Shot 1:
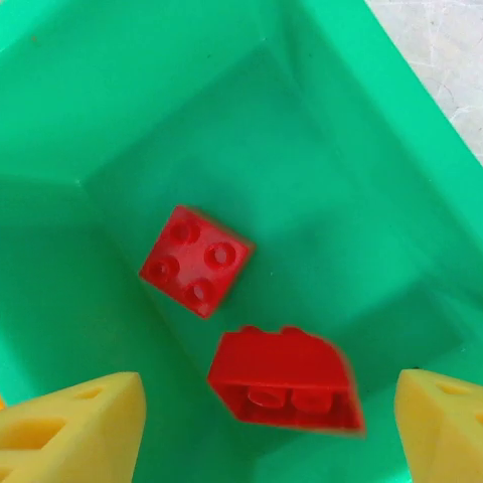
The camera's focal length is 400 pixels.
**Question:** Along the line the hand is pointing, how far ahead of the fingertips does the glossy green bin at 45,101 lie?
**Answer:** 1.9 in or so.

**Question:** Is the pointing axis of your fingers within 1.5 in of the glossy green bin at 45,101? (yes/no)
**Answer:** no

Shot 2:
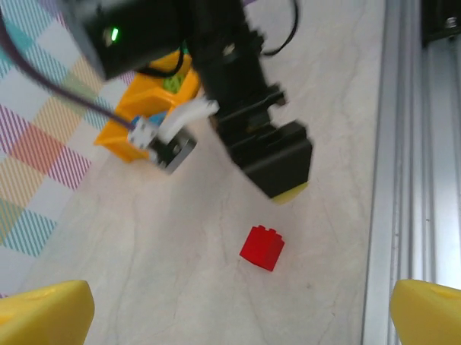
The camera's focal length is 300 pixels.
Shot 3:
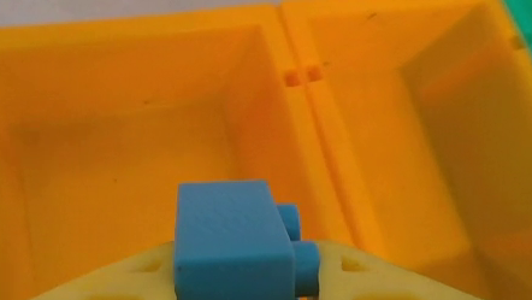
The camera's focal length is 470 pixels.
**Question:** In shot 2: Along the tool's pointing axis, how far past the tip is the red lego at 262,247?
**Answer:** 8.0 in ahead.

